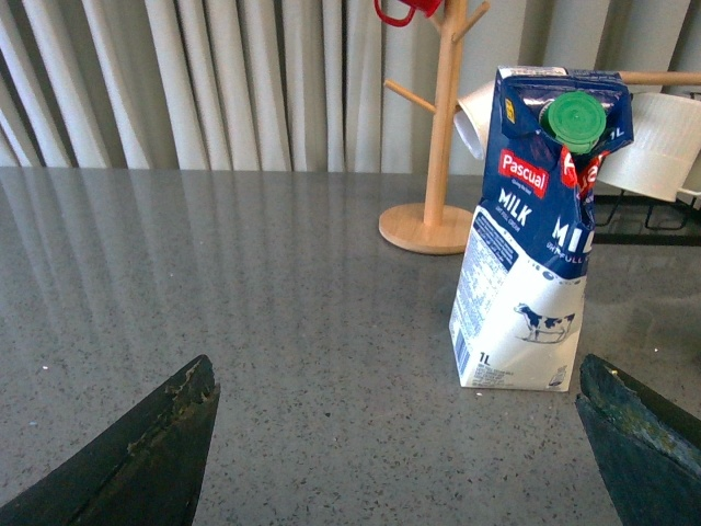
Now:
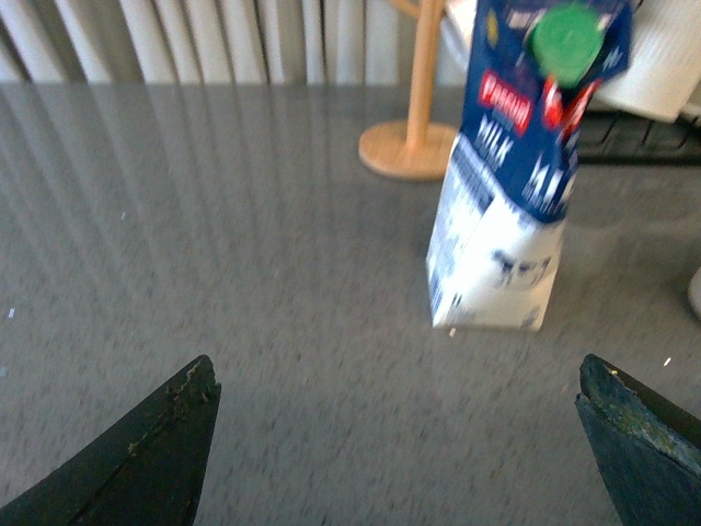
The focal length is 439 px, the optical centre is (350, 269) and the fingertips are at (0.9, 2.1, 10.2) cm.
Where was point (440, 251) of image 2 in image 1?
[466, 311]
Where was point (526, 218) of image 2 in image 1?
[549, 274]
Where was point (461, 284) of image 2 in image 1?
[488, 340]
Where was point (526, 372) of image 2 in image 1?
[558, 432]
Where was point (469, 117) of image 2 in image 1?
[489, 188]
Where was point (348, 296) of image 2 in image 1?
[375, 358]
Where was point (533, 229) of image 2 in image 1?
[557, 284]
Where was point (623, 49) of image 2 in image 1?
[624, 129]
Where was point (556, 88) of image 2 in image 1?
[570, 157]
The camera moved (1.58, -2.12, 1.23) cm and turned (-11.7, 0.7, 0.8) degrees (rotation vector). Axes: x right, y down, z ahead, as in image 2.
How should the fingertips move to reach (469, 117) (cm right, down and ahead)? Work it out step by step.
In image 1: (489, 188)
Lens distortion: small
Corrected for the turn = (489, 188) rotated by (11.7, -0.7, -0.8) degrees = (490, 89)
Disparity in y = 89 - 117 = -28 px
Pixels from centre = 89 - 269 = -180 px
Depth = (focal length * move down - pixels from centre * move ahead) / disparity = (439 * (-2.12) - (-180) * 1.23) / (-28) = (-930.68 - (-221.4)) / (-28) = -709.28 / (-28) = 25.3 cm
Right of the camera = (x - centre x) * depth / focal length = (469 - 350) * 25.3 / 439 = 6.9 cm
Down from the camera = (y - centre y) * depth / focal length = (117 - 269) * 25.3 / 439 = -8.8 cm
Offset = (right, down, depth) - fingertips = (6.9, -8.8, 25.3) - (0.9, 2.1, 10.2) = (6.0, -10.9, 15.1) cm
Is that point where the fingertips would close? no
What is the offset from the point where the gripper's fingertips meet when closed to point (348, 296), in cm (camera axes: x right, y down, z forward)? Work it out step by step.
In image 1: (375, 358)
Lens distortion: small
Corrected for the turn = (375, 358) rotated by (11.7, -0.7, -0.8) degrees = (370, 267)
Disparity in y = 267 - 296 = -29 px
Pixels from centre = 267 - 269 = -2 px
Depth = (focal length * move down - pixels from centre * move ahead) / disparity = (439 * (-2.12) - (-2) * 1.23) / (-29) = (-930.68 - (-2.46)) / (-29) = -928.22 / (-29) = 32.0 cm
Right of the camera = (x - centre x) * depth / focal length = (348 - 350) * 32.0 / 439 = -0.1 cm
Down from the camera = (y - centre y) * depth / focal length = (296 - 269) * 32.0 / 439 = 2.0 cm
Offset = (right, down, depth) - fingertips = (-0.1, 2.0, 32.0) - (0.9, 2.1, 10.2) = (-1.0, -0.1, 21.8) cm
Is that point where the fingertips would close? no
